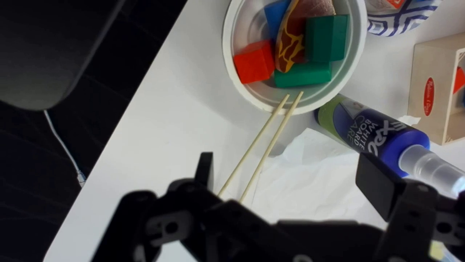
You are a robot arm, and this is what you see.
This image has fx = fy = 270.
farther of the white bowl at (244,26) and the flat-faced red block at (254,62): the white bowl
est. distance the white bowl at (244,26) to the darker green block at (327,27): 0.102 m
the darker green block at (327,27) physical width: 0.038 m
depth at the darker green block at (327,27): 0.245 m
